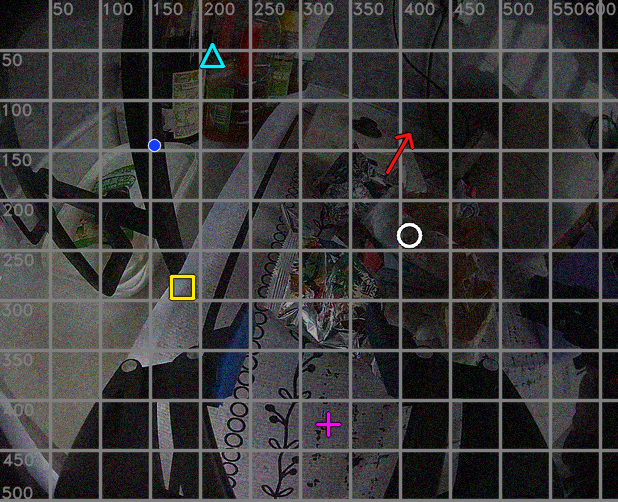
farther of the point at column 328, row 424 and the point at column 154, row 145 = The point at column 328, row 424
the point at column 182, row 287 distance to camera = 5.0 inches
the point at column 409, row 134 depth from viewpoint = 15.9 inches
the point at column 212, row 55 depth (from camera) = 7.4 inches
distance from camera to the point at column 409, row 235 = 7.9 inches
